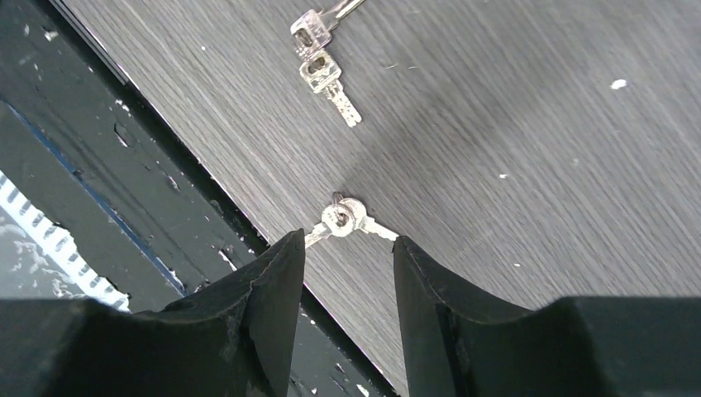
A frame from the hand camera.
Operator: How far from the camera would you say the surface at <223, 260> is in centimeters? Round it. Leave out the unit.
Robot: 22
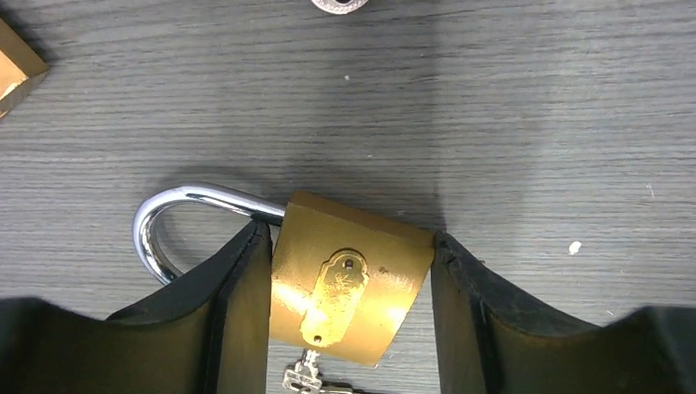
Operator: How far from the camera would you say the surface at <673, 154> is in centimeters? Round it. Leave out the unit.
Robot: 12
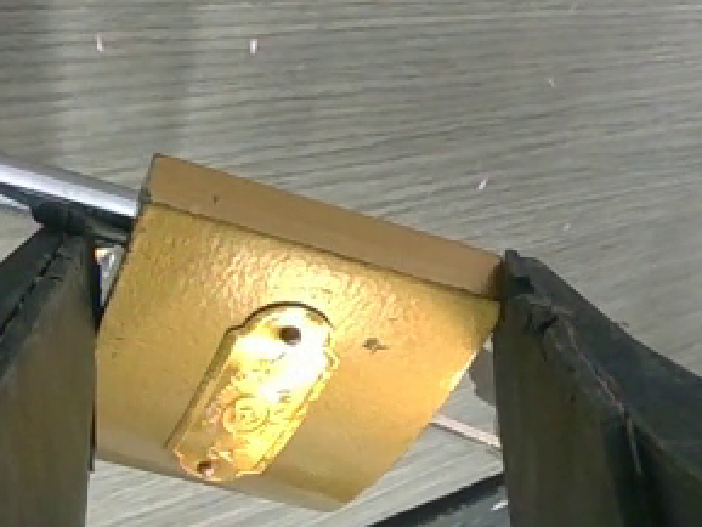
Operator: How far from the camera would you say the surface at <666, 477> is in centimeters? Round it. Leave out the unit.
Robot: 8
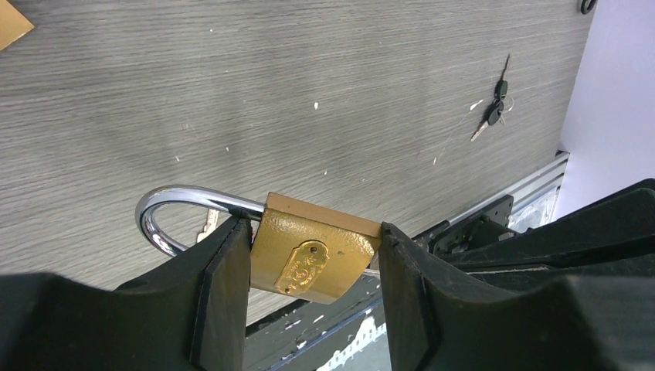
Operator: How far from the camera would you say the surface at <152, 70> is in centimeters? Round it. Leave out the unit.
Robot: 20
